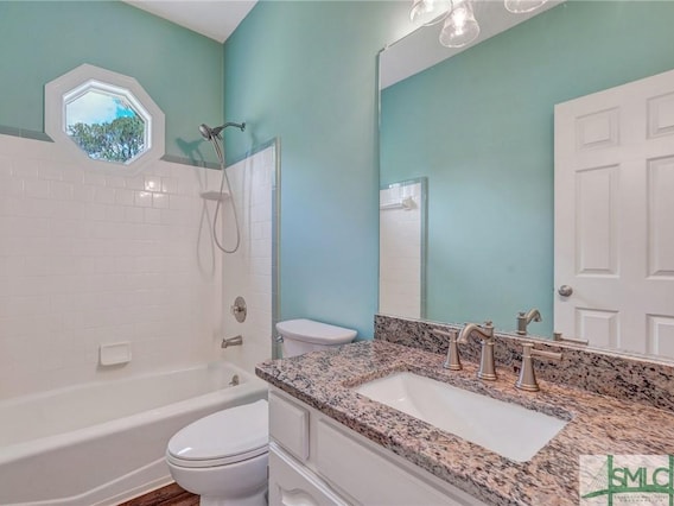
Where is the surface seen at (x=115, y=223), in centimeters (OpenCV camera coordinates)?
(-143, -19, 211)

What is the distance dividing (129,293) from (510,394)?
2.22m

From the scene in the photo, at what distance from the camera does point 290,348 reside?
1.63 meters

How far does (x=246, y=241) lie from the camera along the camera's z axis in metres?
2.30

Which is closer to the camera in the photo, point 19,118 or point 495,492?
point 495,492

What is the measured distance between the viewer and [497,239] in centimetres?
108

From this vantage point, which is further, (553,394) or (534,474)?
(553,394)

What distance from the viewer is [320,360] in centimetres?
108

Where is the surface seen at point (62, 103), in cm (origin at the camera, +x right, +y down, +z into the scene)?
(-162, -88, 193)

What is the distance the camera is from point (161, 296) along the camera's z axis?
7.54ft

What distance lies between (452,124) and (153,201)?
1.97 metres

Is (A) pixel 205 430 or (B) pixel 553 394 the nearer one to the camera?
(B) pixel 553 394

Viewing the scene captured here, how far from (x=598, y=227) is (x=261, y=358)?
6.00 ft

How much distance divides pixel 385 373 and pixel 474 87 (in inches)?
37.9

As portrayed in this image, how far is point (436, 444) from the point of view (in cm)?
60

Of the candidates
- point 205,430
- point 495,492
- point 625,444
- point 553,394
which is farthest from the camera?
point 205,430

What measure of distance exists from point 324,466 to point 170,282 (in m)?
1.95

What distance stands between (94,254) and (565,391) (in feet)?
7.89

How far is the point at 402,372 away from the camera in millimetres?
1047

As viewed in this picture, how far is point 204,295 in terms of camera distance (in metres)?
2.50

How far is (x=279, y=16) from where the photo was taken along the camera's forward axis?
1.98m

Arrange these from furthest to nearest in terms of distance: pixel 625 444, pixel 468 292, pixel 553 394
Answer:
pixel 468 292 > pixel 553 394 > pixel 625 444

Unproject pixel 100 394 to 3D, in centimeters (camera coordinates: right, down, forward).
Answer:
(-146, 87, 202)
